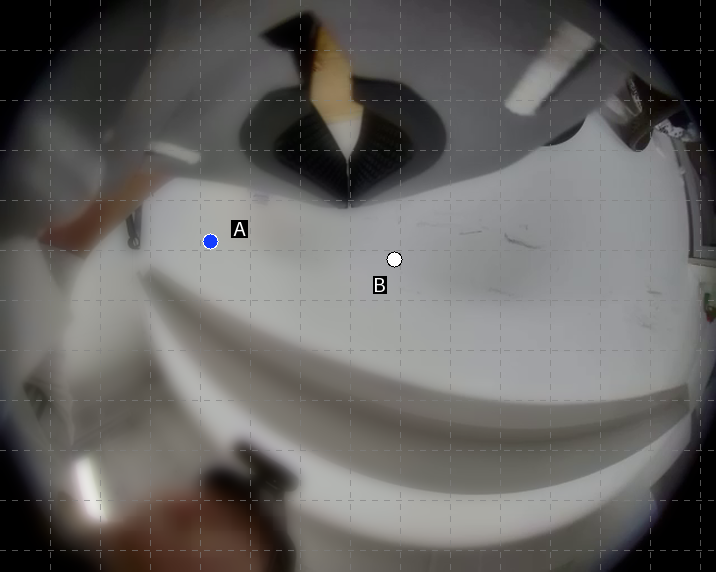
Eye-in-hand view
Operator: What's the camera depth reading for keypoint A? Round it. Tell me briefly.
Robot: Maybe 55 centimeters.
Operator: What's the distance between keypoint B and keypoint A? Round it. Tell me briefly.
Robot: 71 centimeters
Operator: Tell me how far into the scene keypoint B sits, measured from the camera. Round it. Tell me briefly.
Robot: Roughly 32 centimeters from the viewpoint.
